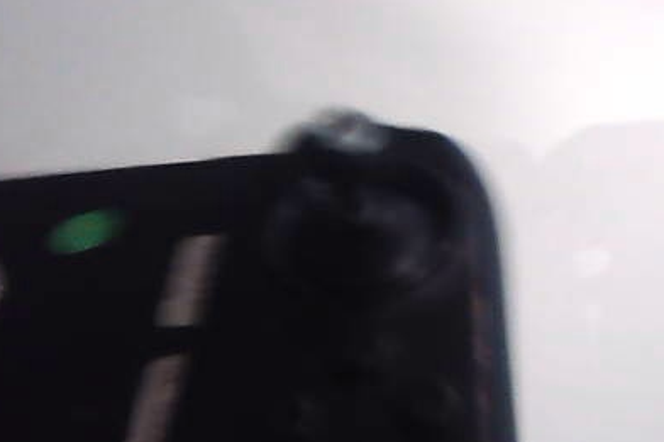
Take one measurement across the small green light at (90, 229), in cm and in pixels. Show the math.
Real size ≈ 1.2 cm
Edges: (48, 244), (120, 220)
Apparent size = √((120 - 48)² + (244 - 220)²) = 76 px
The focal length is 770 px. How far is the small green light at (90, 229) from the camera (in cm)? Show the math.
Distance from the camera = focal length × real size / apparent size = 770 × 1.2 / 76 = 12.2 cm
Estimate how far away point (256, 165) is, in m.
0.132
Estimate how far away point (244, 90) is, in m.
0.187
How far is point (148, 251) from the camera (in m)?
0.122
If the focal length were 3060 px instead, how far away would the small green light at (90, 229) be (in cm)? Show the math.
Distance from the camera = focal length × real size / apparent size = 3060 × 1.2 / 76 = 48.3 cm
